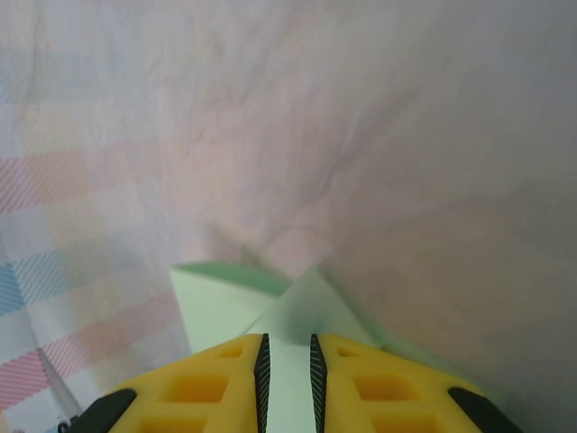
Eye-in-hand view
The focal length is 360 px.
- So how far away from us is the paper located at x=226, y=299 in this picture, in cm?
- 12.2 centimeters
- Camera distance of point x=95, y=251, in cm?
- 22.0 centimeters
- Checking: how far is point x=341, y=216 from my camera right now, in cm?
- 8.0 centimeters
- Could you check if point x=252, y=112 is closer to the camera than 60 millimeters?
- No
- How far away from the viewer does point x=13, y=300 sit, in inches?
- 24.4 inches
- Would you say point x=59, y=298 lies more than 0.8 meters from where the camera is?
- No
